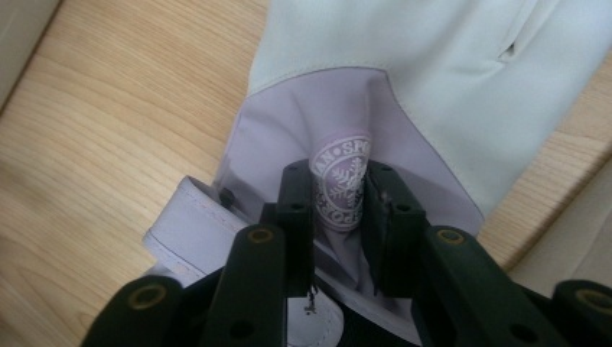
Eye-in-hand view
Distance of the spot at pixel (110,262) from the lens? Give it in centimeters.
about 18.0 cm
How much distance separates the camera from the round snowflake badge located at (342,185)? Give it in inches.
about 3.7 in
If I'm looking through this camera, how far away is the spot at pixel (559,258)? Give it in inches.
about 5.6 in
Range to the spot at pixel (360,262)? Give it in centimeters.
about 9.8 cm
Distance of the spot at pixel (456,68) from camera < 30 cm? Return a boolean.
true
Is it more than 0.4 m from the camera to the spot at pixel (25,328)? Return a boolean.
false
